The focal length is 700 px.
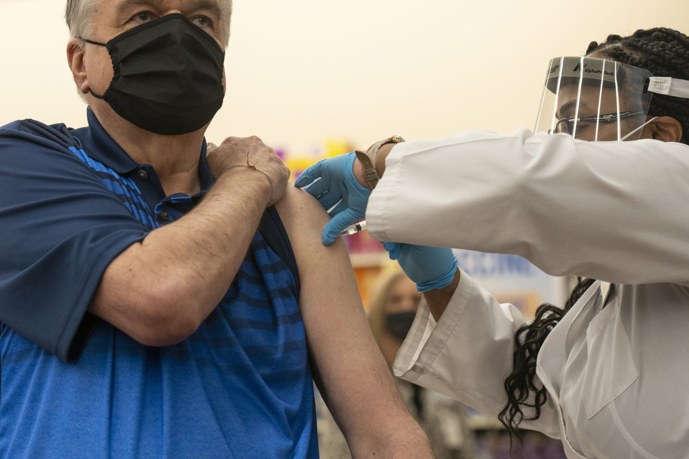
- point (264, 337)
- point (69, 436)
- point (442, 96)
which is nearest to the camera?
point (69, 436)

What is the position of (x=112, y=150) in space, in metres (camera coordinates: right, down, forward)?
(-0.46, -0.16, 1.37)

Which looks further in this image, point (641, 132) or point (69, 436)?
point (641, 132)

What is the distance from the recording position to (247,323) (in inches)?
51.1

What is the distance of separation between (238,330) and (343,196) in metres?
0.46

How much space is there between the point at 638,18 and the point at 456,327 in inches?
130

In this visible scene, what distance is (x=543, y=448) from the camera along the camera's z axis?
4184mm

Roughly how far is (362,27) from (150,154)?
390 cm

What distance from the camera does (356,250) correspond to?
178 inches

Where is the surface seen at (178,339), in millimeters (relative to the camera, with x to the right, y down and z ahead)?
(-265, 175, 1115)

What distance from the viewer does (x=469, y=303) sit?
5.71ft

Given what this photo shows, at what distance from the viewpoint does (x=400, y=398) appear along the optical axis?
1415mm

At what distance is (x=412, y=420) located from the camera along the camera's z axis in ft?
4.58

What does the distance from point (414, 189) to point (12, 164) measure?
709mm

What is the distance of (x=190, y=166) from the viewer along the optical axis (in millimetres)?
1486

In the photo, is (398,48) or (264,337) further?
(398,48)

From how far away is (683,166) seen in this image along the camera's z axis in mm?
1211

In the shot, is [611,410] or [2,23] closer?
[611,410]

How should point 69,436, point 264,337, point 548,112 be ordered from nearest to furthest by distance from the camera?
1. point 69,436
2. point 264,337
3. point 548,112

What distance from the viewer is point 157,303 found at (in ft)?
3.50

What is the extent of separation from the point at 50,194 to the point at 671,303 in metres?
1.17

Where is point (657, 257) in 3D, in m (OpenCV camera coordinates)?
(0.54, 0.05, 1.22)
